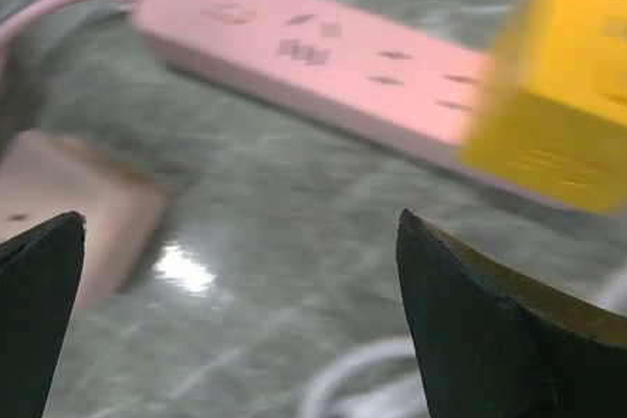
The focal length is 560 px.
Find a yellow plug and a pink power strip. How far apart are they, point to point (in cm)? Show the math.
Yellow plug: pixel (587, 119), depth ≈ 15.7 cm
Pink power strip: pixel (366, 75), depth ≈ 22.4 cm
Difference across the image ≈ 5.5 cm
Depth difference = 22.4 − 15.7 = 6.7 cm
Straight-line distance = √(difference across the image² + depth difference²) = √(5.5² + 6.7²) = 8.7 cm
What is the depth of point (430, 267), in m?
0.119
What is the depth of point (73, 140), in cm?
24.7
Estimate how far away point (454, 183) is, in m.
0.250
